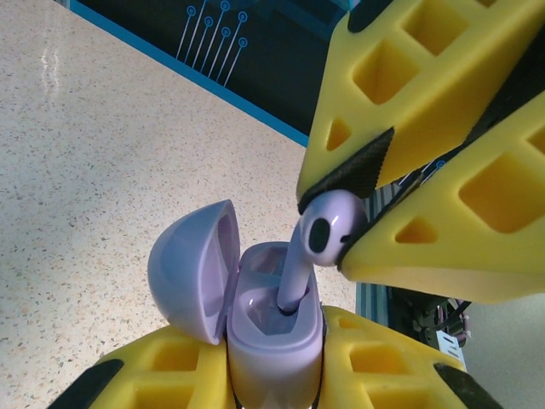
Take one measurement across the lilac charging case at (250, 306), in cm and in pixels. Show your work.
Physical size ≈ 4.7 cm
Edges: (175, 222), (319, 384)
Apparent size = √((319 - 175)² + (384 - 222)²) = 217 px
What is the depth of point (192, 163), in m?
0.460
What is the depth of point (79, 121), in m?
0.413
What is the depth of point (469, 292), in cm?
6.4
